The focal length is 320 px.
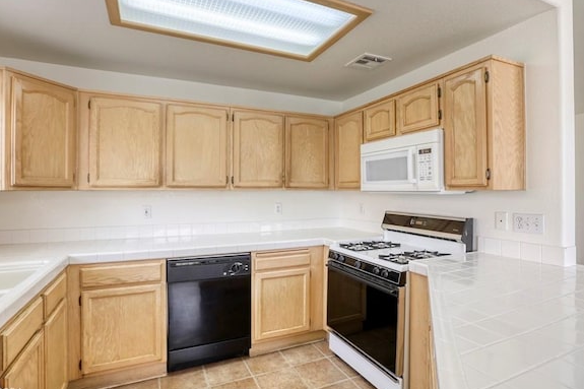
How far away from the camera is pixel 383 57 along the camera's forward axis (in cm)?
238

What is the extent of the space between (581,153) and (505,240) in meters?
3.21

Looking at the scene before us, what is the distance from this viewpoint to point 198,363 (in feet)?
7.75

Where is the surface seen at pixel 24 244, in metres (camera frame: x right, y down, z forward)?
(-2.00, 0.37, 2.38)

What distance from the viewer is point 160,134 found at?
2.55m

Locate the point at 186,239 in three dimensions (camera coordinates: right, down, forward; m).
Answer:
(-0.89, 0.37, 2.68)

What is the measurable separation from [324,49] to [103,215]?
86.5 inches

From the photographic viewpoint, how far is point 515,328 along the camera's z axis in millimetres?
962

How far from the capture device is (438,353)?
0.82 m

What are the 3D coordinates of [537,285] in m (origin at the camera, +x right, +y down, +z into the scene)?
(1.08, 0.40, 1.41)

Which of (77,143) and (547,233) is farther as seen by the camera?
(77,143)

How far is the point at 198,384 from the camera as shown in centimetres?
219

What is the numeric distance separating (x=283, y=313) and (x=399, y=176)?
1421 mm

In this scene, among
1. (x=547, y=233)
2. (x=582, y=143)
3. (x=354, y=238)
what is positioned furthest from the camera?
(x=582, y=143)

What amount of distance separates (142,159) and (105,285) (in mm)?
959

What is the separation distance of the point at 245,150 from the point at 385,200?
137 centimetres

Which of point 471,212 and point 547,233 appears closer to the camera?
point 547,233

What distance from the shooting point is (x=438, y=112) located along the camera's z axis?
2.09 meters

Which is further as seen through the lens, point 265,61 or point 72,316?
point 265,61

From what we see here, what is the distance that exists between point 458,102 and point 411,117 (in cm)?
37

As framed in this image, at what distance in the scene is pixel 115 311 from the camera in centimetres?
212

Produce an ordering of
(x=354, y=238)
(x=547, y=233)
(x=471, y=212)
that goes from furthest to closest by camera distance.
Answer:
(x=354, y=238) > (x=471, y=212) > (x=547, y=233)

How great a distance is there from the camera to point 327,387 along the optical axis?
217cm
